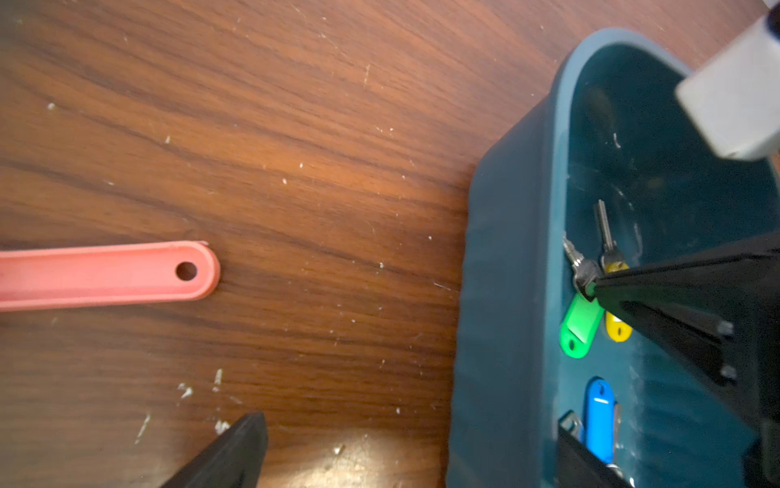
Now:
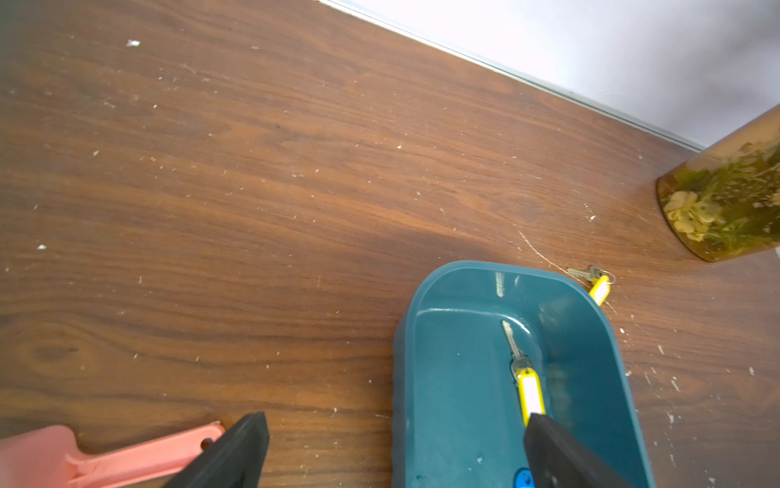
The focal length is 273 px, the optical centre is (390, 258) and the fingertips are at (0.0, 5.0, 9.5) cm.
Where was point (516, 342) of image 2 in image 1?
[610, 227]
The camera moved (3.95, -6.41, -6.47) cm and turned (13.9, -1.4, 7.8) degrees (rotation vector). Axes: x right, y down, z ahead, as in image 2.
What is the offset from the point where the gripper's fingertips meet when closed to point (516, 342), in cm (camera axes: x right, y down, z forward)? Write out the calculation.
In image 1: (610, 227)
Lens distortion: small
Corrected for the turn = (610, 227) rotated by (-13.9, 1.4, -7.8) degrees = (617, 263)
Disparity in x = 617 - 516 = 101 px
Pixels from centre = 617 - 390 = 227 px
Depth = (focal length · move right - pixels from centre · move ahead) / disparity = (273 · 3.95 - 227 · (-6.47)) / 101 = (1078.35 - (-1468.69)) / 101 = 2547.04 / 101 = 25.2 cm
Right of the camera ≈ 11.7 cm
Down from the camera ≈ 7.1 cm
Offset = (right, down, depth) - fingertips = (11.7, 7.1, 25.2) - (0.0, 5.0, 9.5) = (11.7, 2.1, 15.7) cm
If I closed now, would that point be between the fingertips? no
